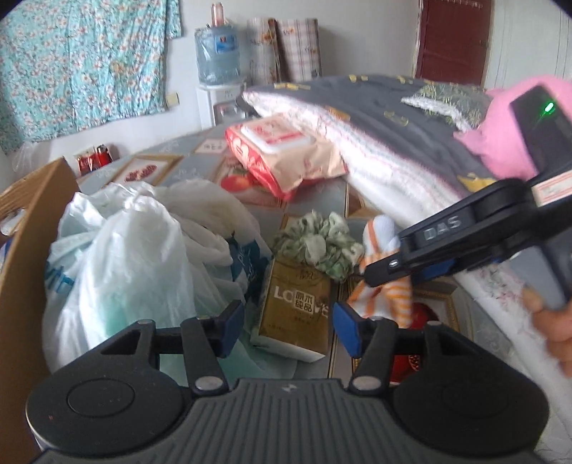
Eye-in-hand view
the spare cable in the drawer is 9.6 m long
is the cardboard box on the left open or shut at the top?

open at the top

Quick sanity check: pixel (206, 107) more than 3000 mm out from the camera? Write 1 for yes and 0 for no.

0

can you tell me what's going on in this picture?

a black gripper reaches over a cluttered table with crumpled plastic bags, a brown-orange pack and other packaging, while a hand holds a black device on the right.

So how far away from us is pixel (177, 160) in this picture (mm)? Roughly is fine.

411

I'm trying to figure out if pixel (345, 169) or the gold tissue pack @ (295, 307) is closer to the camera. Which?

gold tissue pack @ (295, 307)

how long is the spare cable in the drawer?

the spare cable is 9.6 m long.

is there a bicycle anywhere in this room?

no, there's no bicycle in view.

